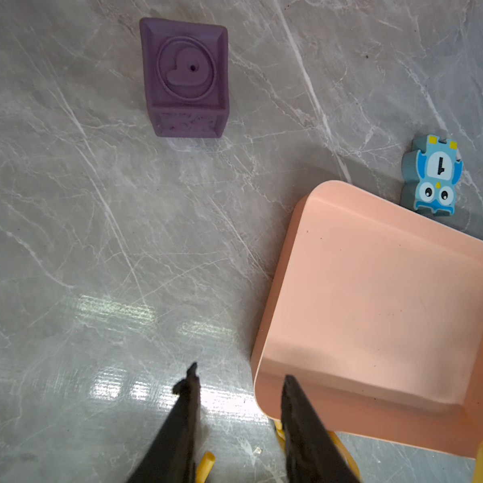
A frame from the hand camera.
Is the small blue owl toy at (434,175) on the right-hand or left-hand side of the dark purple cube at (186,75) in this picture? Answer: Right.
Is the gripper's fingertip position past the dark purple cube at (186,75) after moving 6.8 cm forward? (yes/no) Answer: No.
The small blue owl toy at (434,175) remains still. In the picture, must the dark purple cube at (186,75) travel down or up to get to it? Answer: Down.
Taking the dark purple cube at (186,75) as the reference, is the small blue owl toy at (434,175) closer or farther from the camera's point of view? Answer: Farther.
